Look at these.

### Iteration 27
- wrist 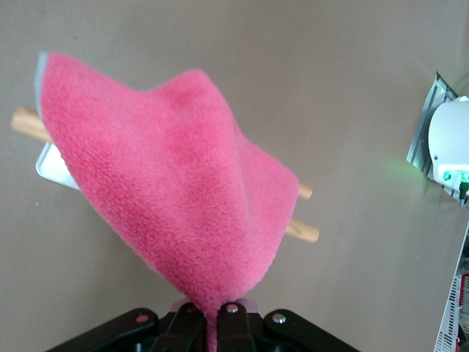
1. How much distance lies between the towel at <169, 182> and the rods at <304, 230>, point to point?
Approximately 149mm.
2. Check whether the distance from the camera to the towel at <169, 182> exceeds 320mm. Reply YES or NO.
NO

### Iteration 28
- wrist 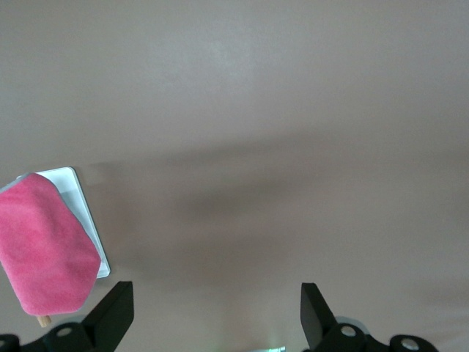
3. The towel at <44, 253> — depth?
It's about 441mm away.
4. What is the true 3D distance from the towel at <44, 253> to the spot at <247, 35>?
Looks like 480mm.
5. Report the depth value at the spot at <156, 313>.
About 632mm from the camera.
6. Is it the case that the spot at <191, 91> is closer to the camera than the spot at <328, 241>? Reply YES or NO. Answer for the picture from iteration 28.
YES
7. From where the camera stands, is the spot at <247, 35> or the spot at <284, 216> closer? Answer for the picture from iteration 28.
Should be the spot at <247, 35>.
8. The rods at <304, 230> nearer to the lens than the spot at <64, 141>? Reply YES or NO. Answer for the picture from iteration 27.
NO
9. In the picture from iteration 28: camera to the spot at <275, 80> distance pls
Around 497mm.
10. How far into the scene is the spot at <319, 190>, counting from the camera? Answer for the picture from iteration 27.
I'd estimate 421mm.
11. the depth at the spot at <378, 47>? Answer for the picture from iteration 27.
The spot at <378, 47> sits about 471mm away.
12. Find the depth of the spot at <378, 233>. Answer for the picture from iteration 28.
Close to 594mm.
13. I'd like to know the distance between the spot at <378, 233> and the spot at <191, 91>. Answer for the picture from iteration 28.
I'd say 473mm.
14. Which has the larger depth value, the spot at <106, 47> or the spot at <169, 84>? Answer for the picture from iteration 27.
The spot at <106, 47>.
